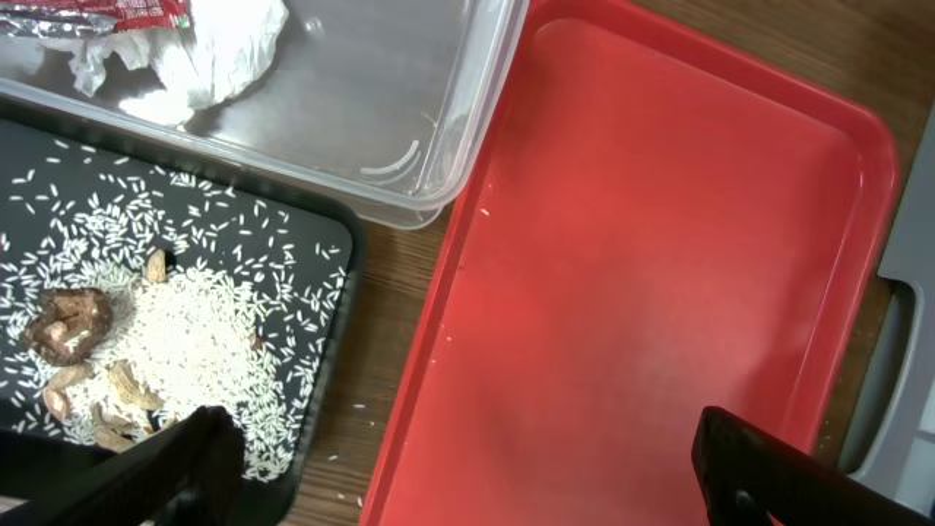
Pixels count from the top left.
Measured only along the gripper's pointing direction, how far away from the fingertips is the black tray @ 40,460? 11.1 cm
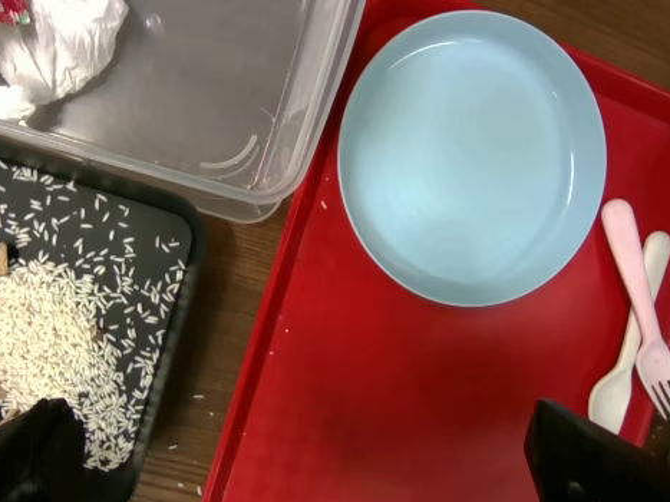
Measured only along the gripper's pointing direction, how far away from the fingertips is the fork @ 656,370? 19.3 cm
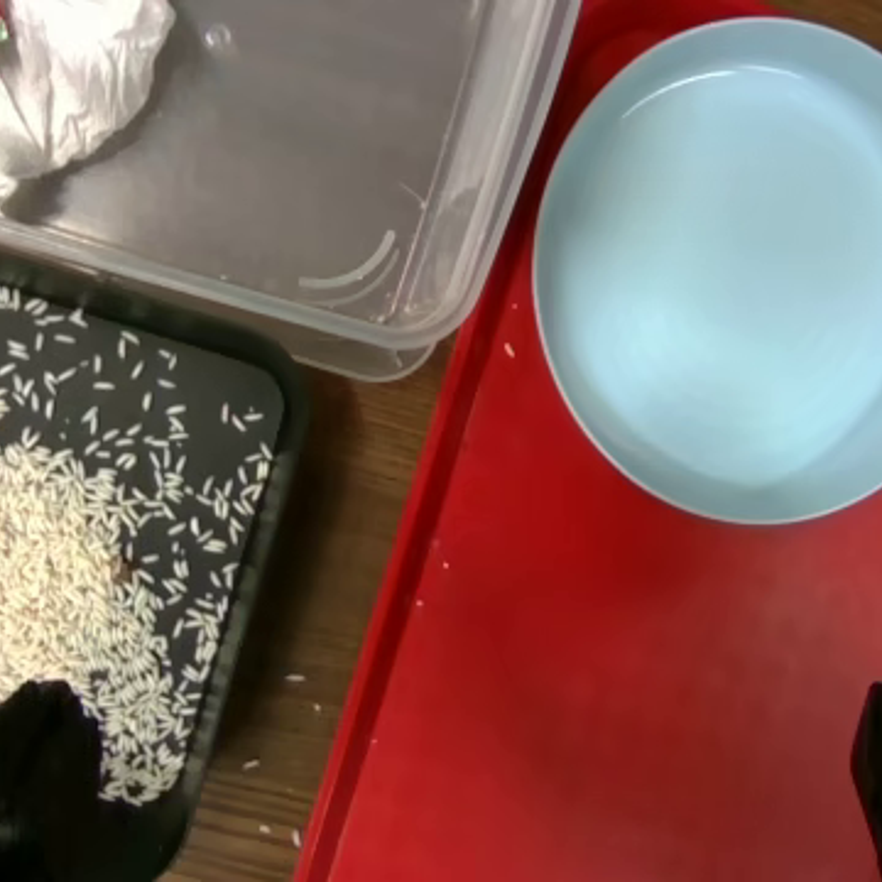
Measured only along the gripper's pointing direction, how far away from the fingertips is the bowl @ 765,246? 24.4 cm
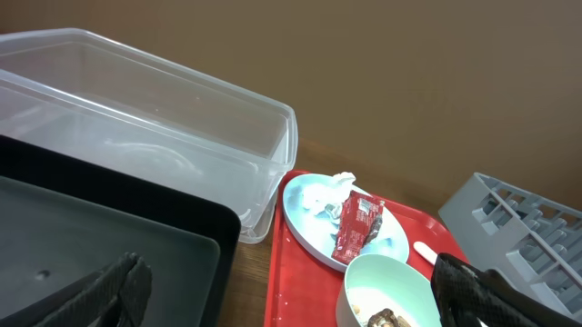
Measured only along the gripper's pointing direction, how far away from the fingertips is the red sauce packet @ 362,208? 26.0 cm
